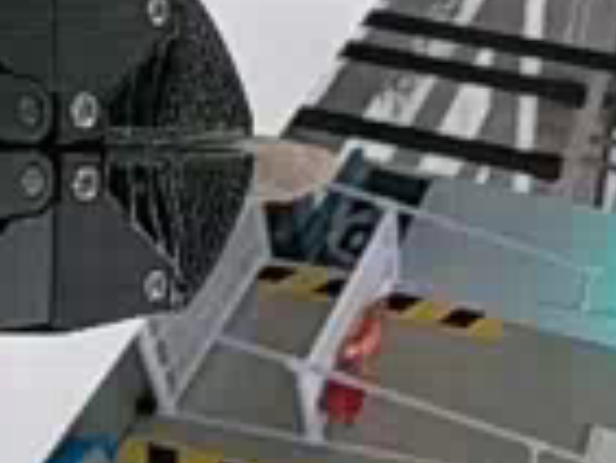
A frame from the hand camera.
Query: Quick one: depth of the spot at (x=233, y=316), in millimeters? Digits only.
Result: 2812
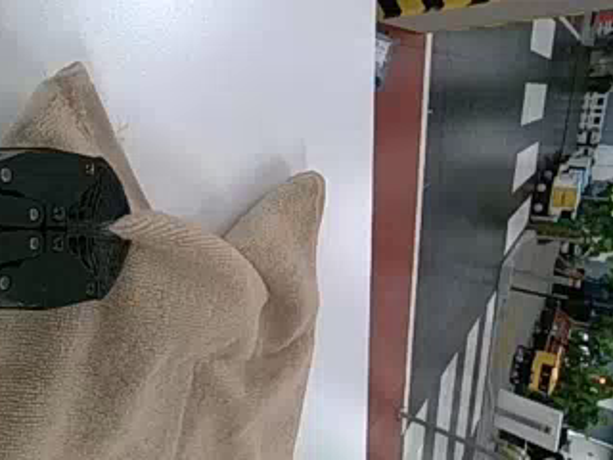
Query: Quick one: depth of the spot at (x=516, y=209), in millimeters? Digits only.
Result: 6689
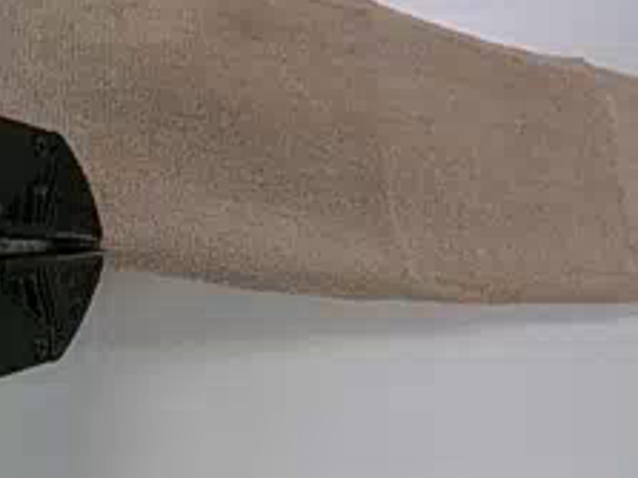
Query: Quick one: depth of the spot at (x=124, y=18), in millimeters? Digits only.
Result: 253
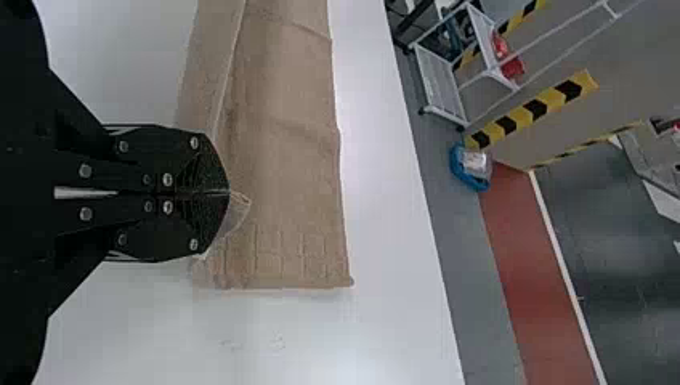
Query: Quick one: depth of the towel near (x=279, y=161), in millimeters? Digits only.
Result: 424
